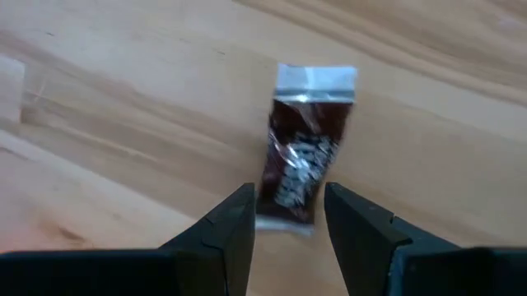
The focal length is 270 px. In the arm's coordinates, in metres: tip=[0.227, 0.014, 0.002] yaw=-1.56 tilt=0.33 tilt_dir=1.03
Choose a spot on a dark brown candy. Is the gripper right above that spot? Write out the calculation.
Dark brown candy: at (302, 164)
Going straight down, the gripper lands at: (295, 190)
Gap right in the image ≈ 0.003 m
Gap up in the image ≈ 0.011 m
Image right, in the arm's axes = (cos(yaw), sin(yaw)) = (cos(-1.56), sin(-1.56)) = (0.011, -1.000)
Image up, in the arm's axes = (-sin(yaw), cos(yaw)) = (1.000, 0.011)
Move = gap right × image right + gap up × image up = 0.003 × (0.011, -1.000) + 0.011 × (1.000, 0.011) = (0.011, -0.003) m
New position = tip + move = (0.227, 0.014) + (0.011, -0.003) = (0.238, 0.011) m
Length of the move = √(0.011² + (-0.003)²) = 0.011 m
Lined up (within 0.02 m)? 0.011 < 0.02, so yes
